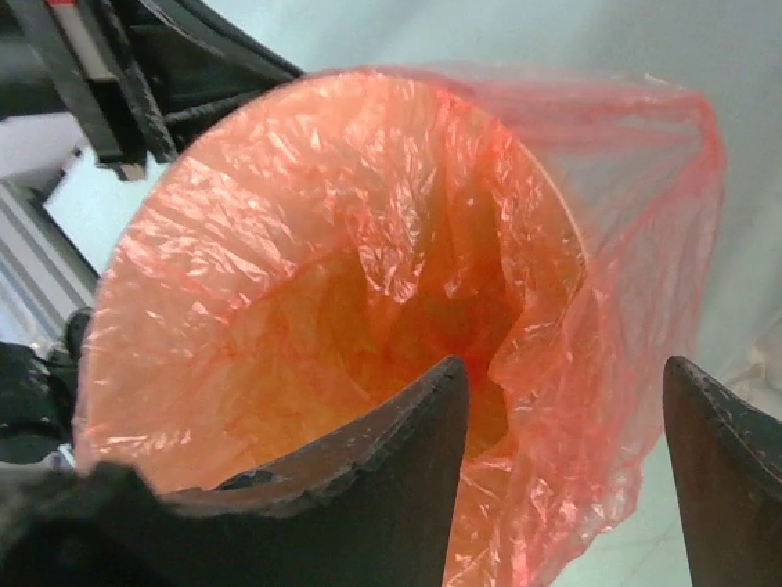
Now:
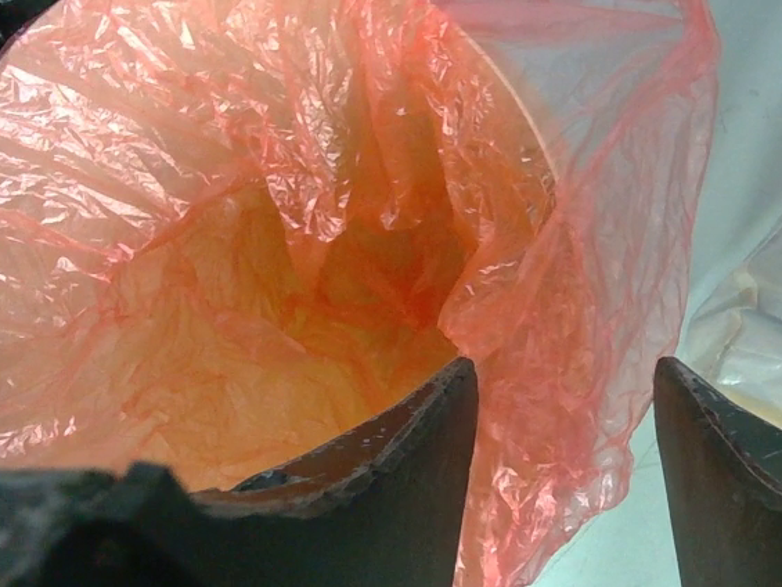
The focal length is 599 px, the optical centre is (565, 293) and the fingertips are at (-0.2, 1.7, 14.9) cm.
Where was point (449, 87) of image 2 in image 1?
[509, 185]
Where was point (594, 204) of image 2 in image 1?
[618, 277]
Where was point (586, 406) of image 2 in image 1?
[606, 432]
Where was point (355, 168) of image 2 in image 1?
[430, 243]
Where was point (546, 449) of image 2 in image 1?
[571, 465]
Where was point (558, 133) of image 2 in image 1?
[591, 222]
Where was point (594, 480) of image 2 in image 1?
[608, 495]
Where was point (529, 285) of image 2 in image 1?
[563, 339]
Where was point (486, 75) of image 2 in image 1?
[538, 176]
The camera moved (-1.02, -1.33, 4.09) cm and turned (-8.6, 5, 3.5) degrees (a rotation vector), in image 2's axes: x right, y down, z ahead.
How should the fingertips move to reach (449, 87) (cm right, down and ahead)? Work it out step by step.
Same point in image 1: (509, 185)
Lens distortion: small
With the camera's turn undone = (509, 185) rotated by (8.6, -5, -3.5) degrees = (443, 92)
Shift in x = 443 − 449 = -6 px, too small to triangulate
Depth by eye ≈ 17.3 cm
Right of the camera = (x − centre x) × depth / focal length = (449 − 565) × 17.3 / 599 = -3.4 cm
Down from the camera = (y − centre y) × depth / focal length = (87 − 293) × 17.3 / 599 = -5.9 cm
From the fingertips = (right, down, depth) − fingertips = (-3.4, -5.9, 17.3) − (-0.2, 1.7, 14.9) = (-3.2, -7.6, 2.4) cm
Between the fingers? no
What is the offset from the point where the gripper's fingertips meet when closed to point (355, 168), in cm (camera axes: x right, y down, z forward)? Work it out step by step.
Same point in image 1: (430, 243)
Lens distortion: small
With the camera's turn undone = (430, 243) rotated by (8.6, -5, -3.5) degrees = (364, 159)
Shift in x = 364 − 355 = 9 px, too small to triangulate
Depth by eye ≈ 21.4 cm
Right of the camera = (x − centre x) × depth / focal length = (355 − 565) × 21.4 / 599 = -7.5 cm
Down from the camera = (y − centre y) × depth / focal length = (168 − 293) × 21.4 / 599 = -4.5 cm
From the fingertips = (right, down, depth) − fingertips = (-7.5, -4.5, 21.4) − (-0.2, 1.7, 14.9) = (-7.3, -6.2, 6.5) cm
Between the fingers? no
